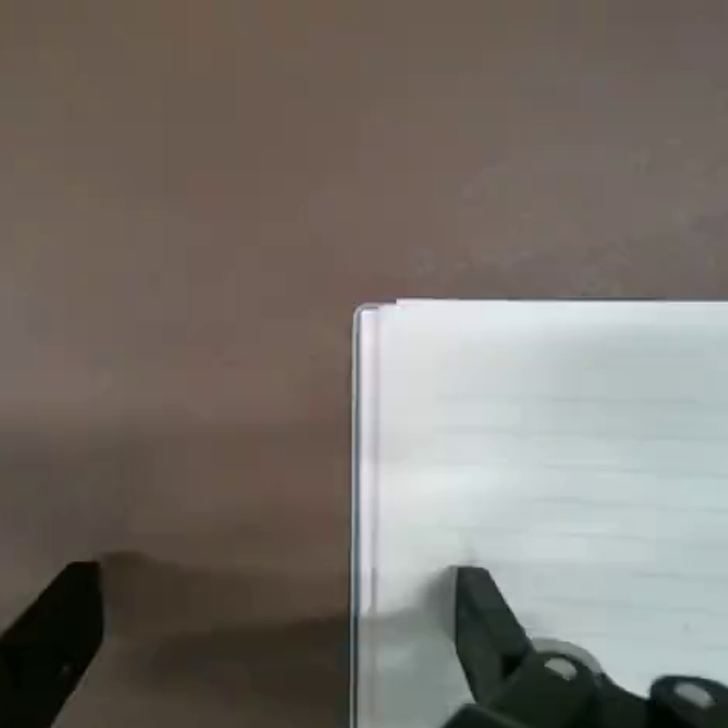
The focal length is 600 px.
> What is the fingertip distance to the notebook at pixel (596, 451)? Reply in plain English.
8.5 centimeters away.
